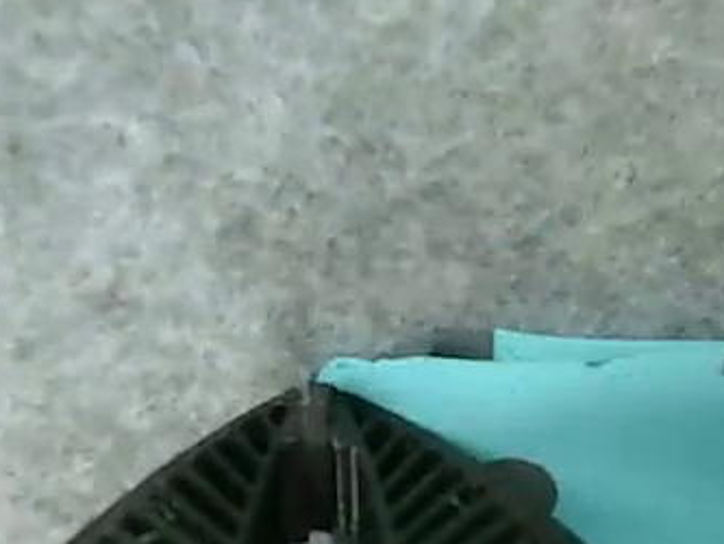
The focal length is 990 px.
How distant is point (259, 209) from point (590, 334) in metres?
0.043

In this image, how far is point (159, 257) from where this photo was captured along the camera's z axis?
11.9cm

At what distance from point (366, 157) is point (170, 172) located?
2.3 cm

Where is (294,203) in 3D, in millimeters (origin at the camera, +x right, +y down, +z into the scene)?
(-8, -8, 117)

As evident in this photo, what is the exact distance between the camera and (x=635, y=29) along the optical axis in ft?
0.362

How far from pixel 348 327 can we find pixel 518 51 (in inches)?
1.53

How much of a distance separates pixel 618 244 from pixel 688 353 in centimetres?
1.6

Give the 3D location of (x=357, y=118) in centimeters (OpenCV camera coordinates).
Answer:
(-0.1, -1.8, 11.4)

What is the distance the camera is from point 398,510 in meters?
0.102

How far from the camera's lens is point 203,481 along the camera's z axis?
0.347 feet

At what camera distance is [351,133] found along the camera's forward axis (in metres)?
0.114

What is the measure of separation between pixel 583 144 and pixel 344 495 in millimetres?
49

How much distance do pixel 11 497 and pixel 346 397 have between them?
45 mm

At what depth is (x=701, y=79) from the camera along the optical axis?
11.2cm

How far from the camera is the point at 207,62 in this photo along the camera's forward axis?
0.112m

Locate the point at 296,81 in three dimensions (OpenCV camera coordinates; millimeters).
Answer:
(-7, -22, 112)

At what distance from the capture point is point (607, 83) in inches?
4.43

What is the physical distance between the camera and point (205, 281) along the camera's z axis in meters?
0.120
